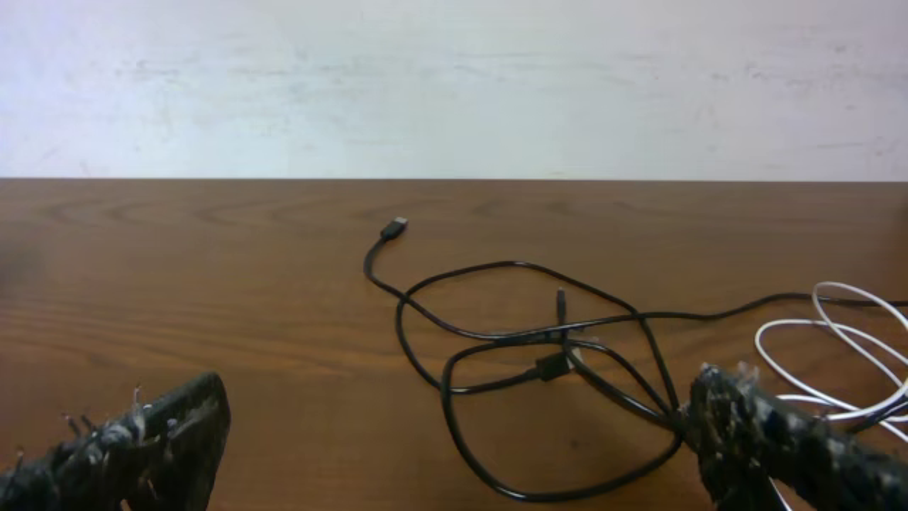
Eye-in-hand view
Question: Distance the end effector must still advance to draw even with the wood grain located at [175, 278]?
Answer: 0.306 metres

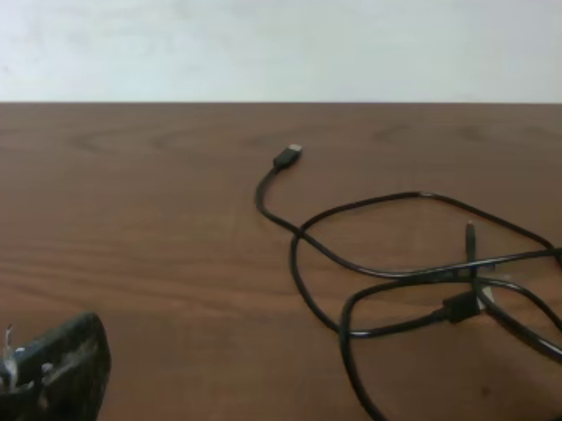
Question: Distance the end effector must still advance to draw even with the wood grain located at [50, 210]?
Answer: 0.308 metres

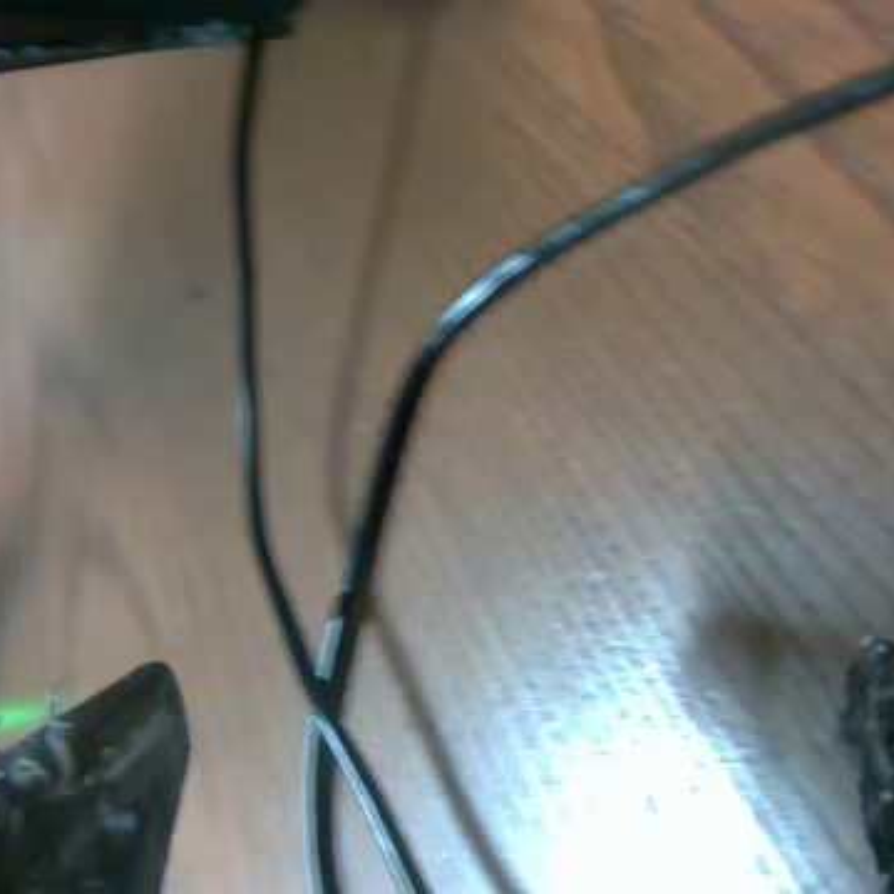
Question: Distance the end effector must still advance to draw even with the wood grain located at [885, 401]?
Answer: 0.031 metres

